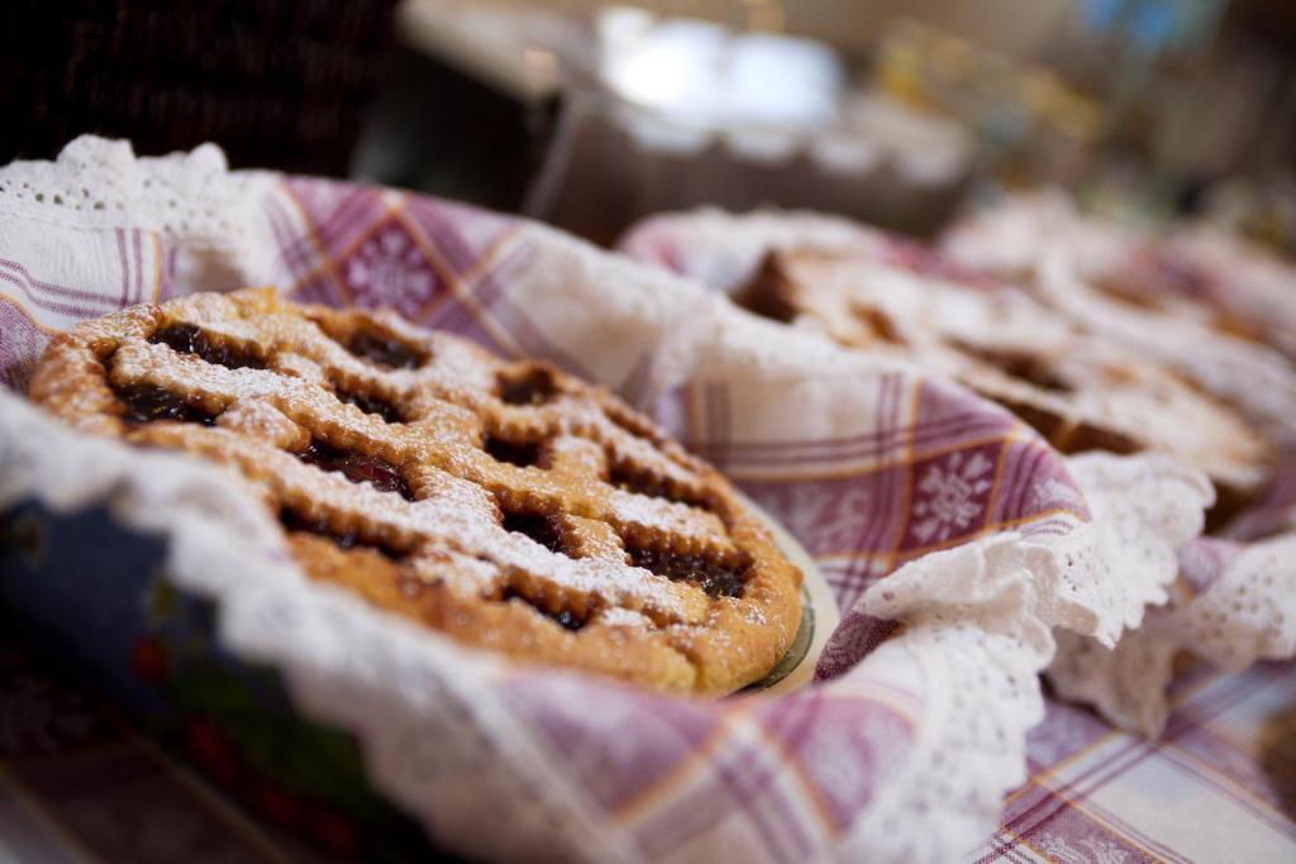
Query: how long is the thing, the crumbly pastry crust near (449, 481)
Result: 0.240 m
Query: Distance of the crumbly pastry crust near (449, 481) from the lens?
Result: 0.478 m
